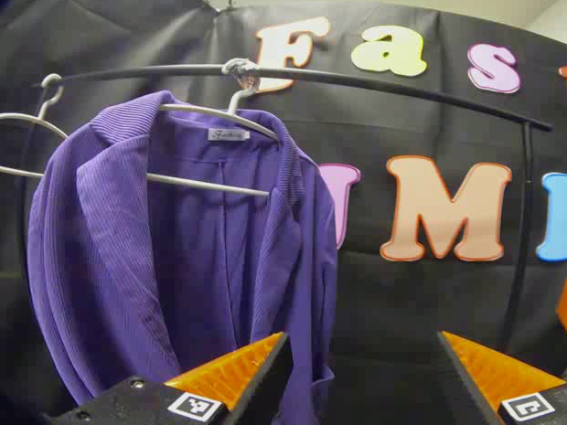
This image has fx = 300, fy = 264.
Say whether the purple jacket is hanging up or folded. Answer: Hanging up
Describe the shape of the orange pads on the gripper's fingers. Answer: The orange pads look roughly triangular.
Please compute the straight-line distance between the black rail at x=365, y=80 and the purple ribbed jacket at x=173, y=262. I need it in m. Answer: 0.367
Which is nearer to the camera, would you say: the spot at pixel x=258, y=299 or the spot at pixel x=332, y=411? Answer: spot at pixel x=258, y=299
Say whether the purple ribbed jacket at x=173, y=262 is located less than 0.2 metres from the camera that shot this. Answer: no
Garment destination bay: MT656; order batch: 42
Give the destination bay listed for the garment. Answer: MT656
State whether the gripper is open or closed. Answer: The gripper is open.
